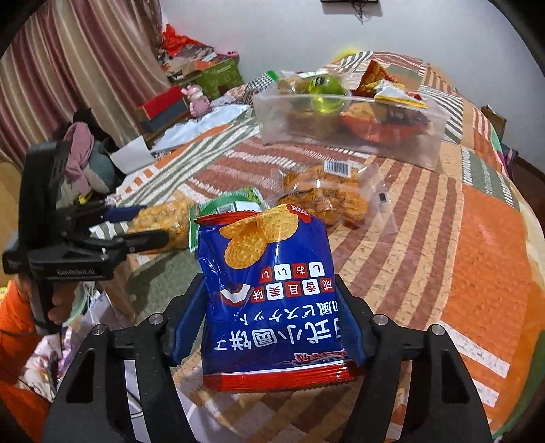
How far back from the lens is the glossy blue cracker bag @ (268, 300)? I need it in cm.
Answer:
8.9 cm.
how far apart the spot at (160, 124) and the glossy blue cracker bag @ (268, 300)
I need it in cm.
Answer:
123.0 cm.
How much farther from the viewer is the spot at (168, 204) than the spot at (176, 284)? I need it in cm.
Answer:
4.0 cm.
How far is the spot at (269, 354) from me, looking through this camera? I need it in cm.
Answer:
8.0 cm.
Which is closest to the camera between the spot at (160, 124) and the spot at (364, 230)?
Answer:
The spot at (364, 230).
